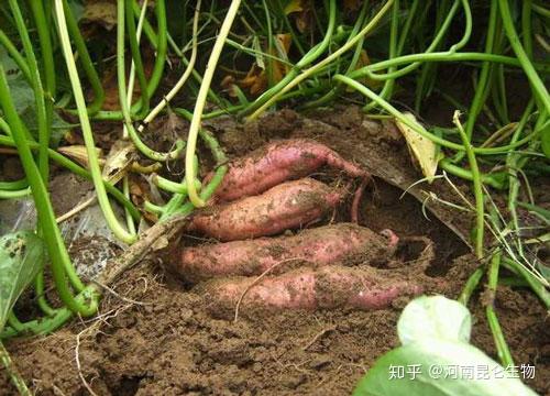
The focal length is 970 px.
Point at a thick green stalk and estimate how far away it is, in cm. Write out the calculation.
Pixel: (429, 134)
Edges: (334, 79), (515, 147)
Span in the image = sqrt((515 - 334)^2 + (147 - 79)^2) = 193 px
True span ≈ 16.5 cm
Depth = focal length * true span / span in the image = 970 * 16.5 / 193 = 82.9 cm
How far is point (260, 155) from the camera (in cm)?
86.2
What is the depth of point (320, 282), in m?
0.78
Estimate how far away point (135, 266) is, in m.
0.81
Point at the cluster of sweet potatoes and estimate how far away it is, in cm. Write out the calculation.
Pixel: (295, 256)
Edges: (194, 217), (420, 287)
Span in the image = sqrt((420 - 194)^2 + (287 - 217)^2) = 237 px
True span ≈ 20.2 cm
Depth = focal length * true span / span in the image = 970 * 20.2 / 237 = 82.7 cm
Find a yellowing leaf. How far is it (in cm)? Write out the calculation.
Pixel: (420, 147)
Edges: (404, 113), (435, 175)
Span in the image = sqrt((435 - 404)^2 + (175 - 113)^2) = 69 px
True span ≈ 6.1 cm
Depth = focal length * true span / span in the image = 970 * 6.1 / 69 = 85.8 cm
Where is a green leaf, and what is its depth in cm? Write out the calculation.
Pixel: (435, 320)
Edges: (397, 322), (471, 319)
Span in the image = sqrt((471 - 397)^2 + (322 - 319)^2) = 74 px
True span ≈ 4.8 cm
Depth = focal length * true span / span in the image = 970 * 4.8 / 74 = 62.9 cm
